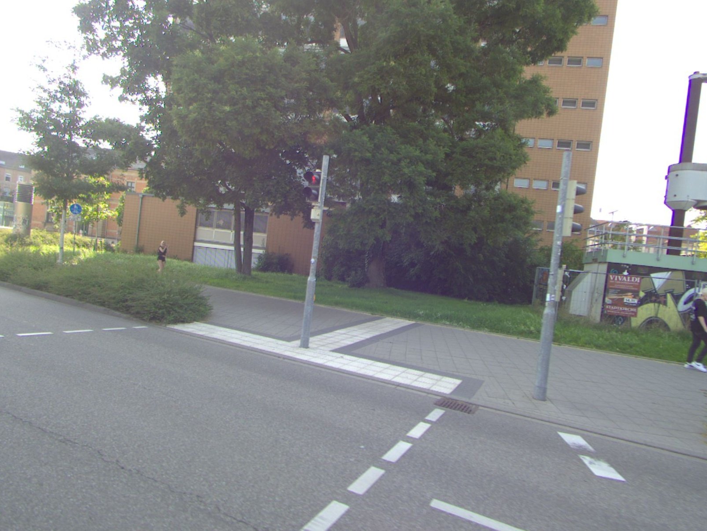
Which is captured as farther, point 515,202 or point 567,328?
point 515,202

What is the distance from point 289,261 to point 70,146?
64.9 ft

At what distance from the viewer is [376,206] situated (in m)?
14.5

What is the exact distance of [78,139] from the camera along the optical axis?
11.6 meters

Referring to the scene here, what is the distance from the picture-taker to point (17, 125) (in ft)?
34.7

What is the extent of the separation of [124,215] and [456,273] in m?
26.0

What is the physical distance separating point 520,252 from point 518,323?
33.2 ft

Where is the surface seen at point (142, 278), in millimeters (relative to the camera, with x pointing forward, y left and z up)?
(9930, 4927, -298)

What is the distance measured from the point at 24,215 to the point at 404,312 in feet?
87.2

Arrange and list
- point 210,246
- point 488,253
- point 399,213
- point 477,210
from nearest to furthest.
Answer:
point 399,213 → point 477,210 → point 488,253 → point 210,246

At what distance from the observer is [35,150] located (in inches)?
455

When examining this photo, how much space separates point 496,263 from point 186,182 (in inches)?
595

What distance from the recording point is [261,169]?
15.2 metres

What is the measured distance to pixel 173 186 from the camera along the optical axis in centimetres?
1860

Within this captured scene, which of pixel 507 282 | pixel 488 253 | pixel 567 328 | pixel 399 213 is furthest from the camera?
pixel 507 282

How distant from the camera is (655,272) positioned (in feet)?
46.6

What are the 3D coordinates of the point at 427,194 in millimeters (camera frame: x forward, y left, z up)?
(16582, -2781, 2572)

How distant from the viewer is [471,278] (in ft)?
71.1

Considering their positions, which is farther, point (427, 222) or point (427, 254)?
point (427, 254)

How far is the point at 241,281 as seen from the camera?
19258 mm

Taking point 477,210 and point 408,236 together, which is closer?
point 477,210

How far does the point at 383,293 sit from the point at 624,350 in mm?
9909

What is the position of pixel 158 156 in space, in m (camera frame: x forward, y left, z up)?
(19.47, 8.81, 4.75)
